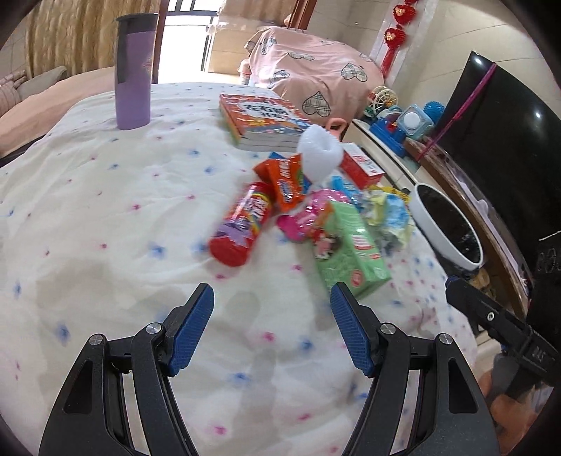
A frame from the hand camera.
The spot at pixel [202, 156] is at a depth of 25.8 centimetres.
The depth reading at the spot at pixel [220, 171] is 24.9 centimetres.
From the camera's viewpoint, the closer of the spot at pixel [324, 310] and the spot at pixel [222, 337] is the spot at pixel [222, 337].
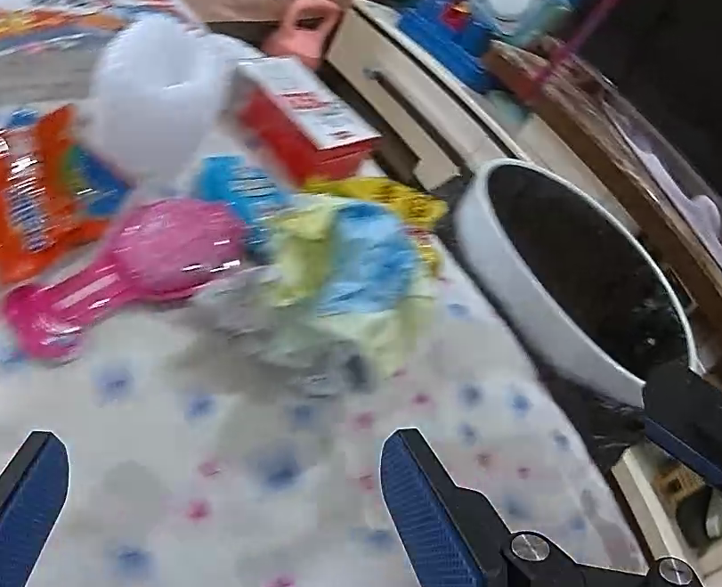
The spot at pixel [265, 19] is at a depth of 134.0 centimetres.
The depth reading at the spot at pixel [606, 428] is 27.9 centimetres.
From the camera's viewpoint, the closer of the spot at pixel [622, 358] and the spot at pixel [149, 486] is the spot at pixel [149, 486].
